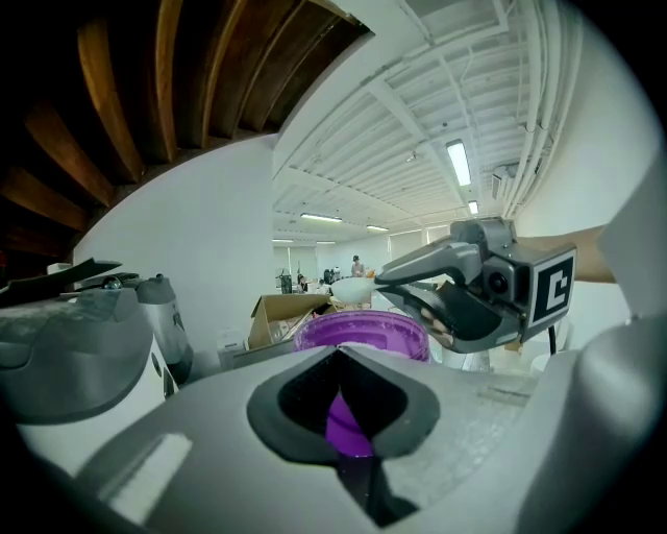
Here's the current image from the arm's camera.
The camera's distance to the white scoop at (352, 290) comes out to 17 centimetres.
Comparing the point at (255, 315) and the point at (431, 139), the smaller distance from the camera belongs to the point at (255, 315).
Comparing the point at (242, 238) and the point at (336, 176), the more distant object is the point at (336, 176).
